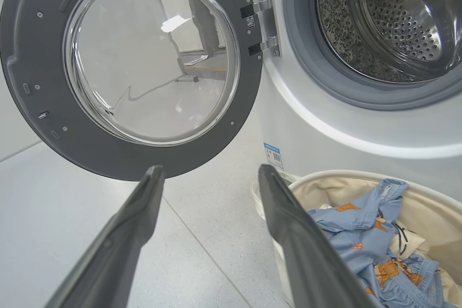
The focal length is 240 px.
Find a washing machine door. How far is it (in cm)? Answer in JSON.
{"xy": [45, 81], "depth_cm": 36.7}
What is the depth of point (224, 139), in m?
0.546
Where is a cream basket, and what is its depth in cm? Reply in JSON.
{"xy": [448, 234], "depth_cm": 33.9}
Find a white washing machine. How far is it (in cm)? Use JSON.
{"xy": [386, 124], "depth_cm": 40.2}
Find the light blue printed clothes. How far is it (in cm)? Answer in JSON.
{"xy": [367, 248], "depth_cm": 31.6}
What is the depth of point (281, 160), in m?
0.704
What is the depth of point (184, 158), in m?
0.520
